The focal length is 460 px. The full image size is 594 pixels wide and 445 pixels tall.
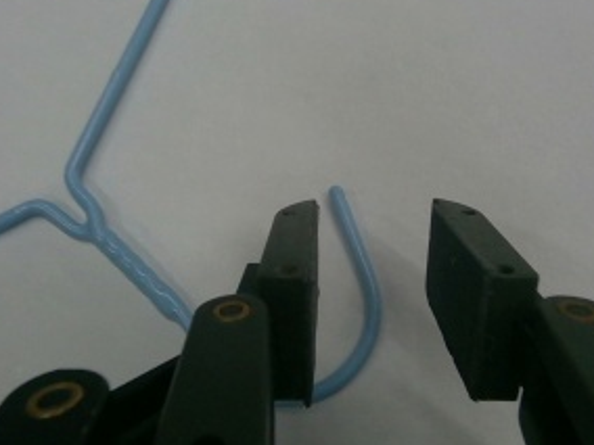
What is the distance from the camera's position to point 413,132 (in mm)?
138

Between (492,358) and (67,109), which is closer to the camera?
(492,358)

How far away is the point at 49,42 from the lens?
0.159 m

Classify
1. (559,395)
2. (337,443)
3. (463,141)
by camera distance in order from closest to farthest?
(559,395) → (337,443) → (463,141)

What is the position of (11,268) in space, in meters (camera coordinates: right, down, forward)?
(-0.081, 0.013, 0.136)

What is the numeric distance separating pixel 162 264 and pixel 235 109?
5.3 cm

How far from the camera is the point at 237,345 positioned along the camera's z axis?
63 millimetres

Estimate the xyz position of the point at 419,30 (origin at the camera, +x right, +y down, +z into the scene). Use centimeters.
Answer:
(4.1, -6.5, 14.9)

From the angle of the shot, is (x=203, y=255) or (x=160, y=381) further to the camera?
(x=203, y=255)

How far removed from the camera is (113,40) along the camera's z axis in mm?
157

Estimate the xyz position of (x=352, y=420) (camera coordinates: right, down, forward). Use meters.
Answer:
(0.014, 0.051, 0.115)

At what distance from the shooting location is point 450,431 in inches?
4.41

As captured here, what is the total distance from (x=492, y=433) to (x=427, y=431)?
0.054 ft

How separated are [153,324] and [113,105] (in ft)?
0.235

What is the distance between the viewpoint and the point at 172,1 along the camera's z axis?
161 millimetres

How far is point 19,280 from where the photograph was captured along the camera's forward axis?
134mm

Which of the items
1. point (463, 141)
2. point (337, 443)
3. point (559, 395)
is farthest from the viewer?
point (463, 141)

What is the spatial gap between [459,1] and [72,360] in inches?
6.47

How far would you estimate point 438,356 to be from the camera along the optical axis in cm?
11.8

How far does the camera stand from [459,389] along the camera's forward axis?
4.53 inches

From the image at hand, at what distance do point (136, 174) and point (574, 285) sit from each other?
131mm

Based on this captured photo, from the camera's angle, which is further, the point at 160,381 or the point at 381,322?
the point at 381,322

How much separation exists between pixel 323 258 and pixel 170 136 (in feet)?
0.202
